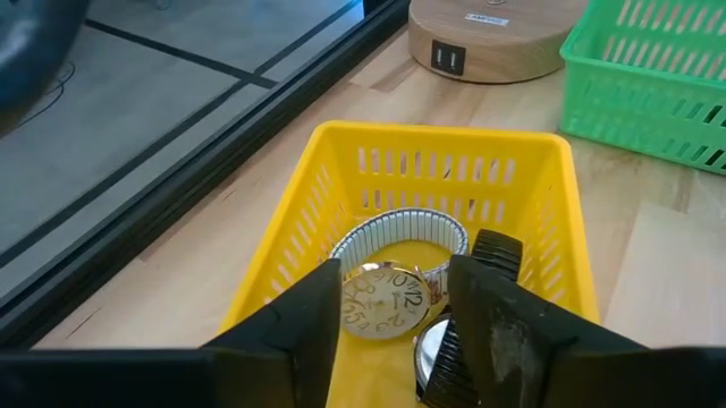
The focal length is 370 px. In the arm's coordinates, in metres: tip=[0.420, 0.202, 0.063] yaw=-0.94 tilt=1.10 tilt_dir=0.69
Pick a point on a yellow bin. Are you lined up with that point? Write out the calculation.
Yellow bin: pixel (441, 138)
Spot straight below the gripper: (408, 355)
Offset right in the picture ~ 0.023 m
Offset up in the picture ~ 0.075 m
Picture right, in the arm's axes = (cos(yaw), sin(yaw)) = (cos(-0.94), sin(-0.94)) = (0.590, -0.808)
Picture up, in the arm's axes = (-sin(yaw), cos(yaw)) = (0.808, 0.590)
Move = offset right * picture right + offset up * picture up = 0.023 * (0.590, -0.808) + 0.075 * (0.808, 0.590) = (0.074, 0.026) m
Goal = tip + move = (0.420, 0.202) + (0.074, 0.026) = (0.494, 0.228) m
Length of the move = sqrt(0.074**2 + 0.026**2) = 0.078 m
Lined up (within 0.02 m)? 0.078 >= 0.02, so no
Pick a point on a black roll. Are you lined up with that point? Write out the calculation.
Black roll: pixel (497, 254)
Spot straight below the gripper: (408, 355)
Offset right in the picture ~ 0.037 m
Offset up in the picture ~ 0.022 m
Picture right, in the arm's axes = (cos(yaw), sin(yaw)) = (cos(-0.94), sin(-0.94)) = (0.590, -0.808)
Picture up, in the arm's axes = (-sin(yaw), cos(yaw)) = (0.808, 0.590)
Move = offset right * picture right + offset up * picture up = 0.037 * (0.590, -0.808) + 0.022 * (0.808, 0.590) = (0.040, -0.017) m
Goal = tip + move = (0.420, 0.202) + (0.040, -0.017) = (0.460, 0.185) m
Length of the move = sqrt(0.040**2 + (-0.017)**2) = 0.043 m
Lined up (within 0.02 m)? 0.043 >= 0.02, so no
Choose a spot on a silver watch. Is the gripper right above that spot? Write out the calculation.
Silver watch: pixel (380, 300)
Spot straight below the gripper: (408, 355)
Offset right in the picture ~ -0.010 m
Offset up in the picture ~ 0.013 m
Picture right, in the arm's axes = (cos(yaw), sin(yaw)) = (cos(-0.94), sin(-0.94)) = (0.590, -0.808)
Picture up, in the arm's axes = (-sin(yaw), cos(yaw)) = (0.808, 0.590)
Move = offset right * picture right + offset up * picture up = -0.010 * (0.590, -0.808) + 0.013 * (0.808, 0.590) = (0.005, 0.016) m
Goal = tip + move = (0.420, 0.202) + (0.005, 0.016) = (0.425, 0.218) m
Length of the move = sqrt(0.005**2 + 0.016**2) = 0.017 m
Lined up (within 0.02 m)? 0.017 < 0.02, so yes
